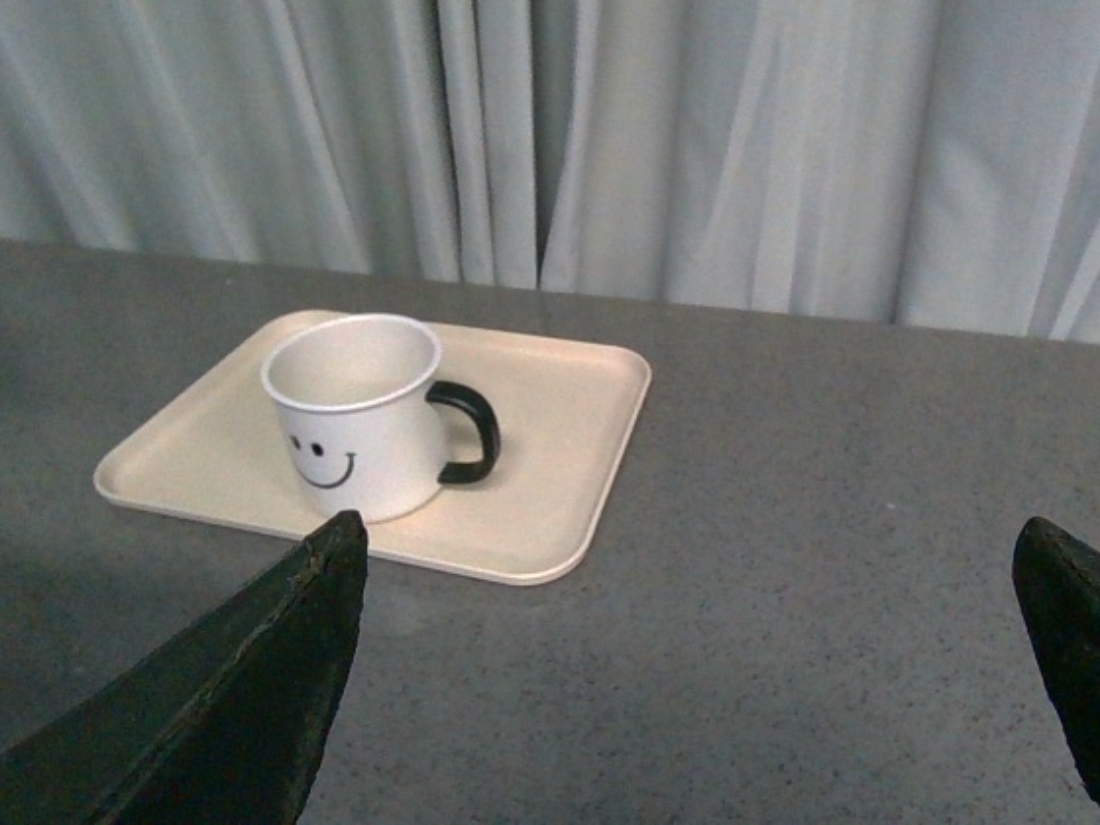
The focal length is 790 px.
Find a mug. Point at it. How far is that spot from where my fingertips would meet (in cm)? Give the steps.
Where the fingertips would meet: at (688, 538), depth ≈ 10.0 cm
Mug: at (372, 413), depth ≈ 39.4 cm
Ahead = object depth - fingertip depth = 39.4 - 10.0 = 29.4 cm
Right of the fingertips ≈ -13.6 cm
Down from the fingertips ≈ 0.3 cm
Total distance = √(ahead² + right² + down²) = √(29.4² + (-13.6)² + 0.3²) = 32.4 cm
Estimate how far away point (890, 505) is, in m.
0.457
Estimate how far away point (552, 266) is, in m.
0.684
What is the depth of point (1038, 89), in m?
0.492
